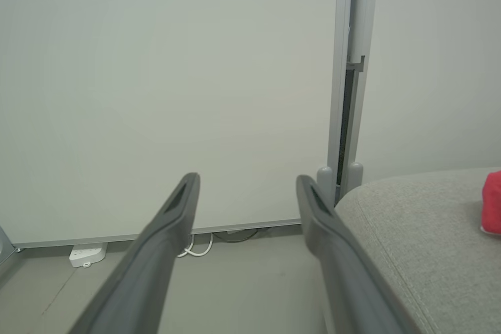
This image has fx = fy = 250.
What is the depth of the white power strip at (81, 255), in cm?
70.0
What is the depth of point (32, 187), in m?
0.62
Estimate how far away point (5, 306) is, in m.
0.60
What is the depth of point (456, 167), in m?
0.65
